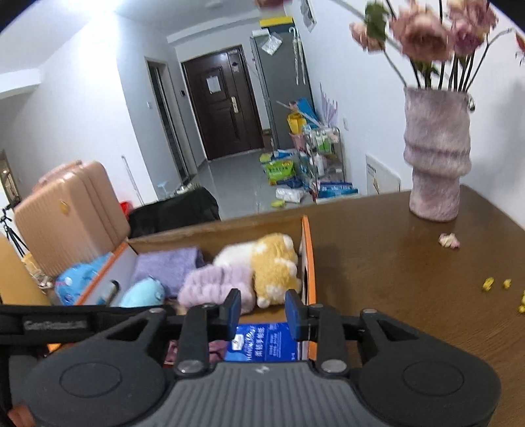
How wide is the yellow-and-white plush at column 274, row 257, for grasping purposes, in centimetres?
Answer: around 5.3 centimetres
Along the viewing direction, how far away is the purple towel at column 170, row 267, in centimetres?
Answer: around 36.6 centimetres
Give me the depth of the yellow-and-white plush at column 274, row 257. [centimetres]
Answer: around 30.3 centimetres
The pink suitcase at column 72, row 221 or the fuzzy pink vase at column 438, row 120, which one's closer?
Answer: the fuzzy pink vase
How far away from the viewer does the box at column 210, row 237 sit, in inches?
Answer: around 14.7 inches
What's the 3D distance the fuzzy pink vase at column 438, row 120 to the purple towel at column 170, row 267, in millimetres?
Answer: around 482 millimetres
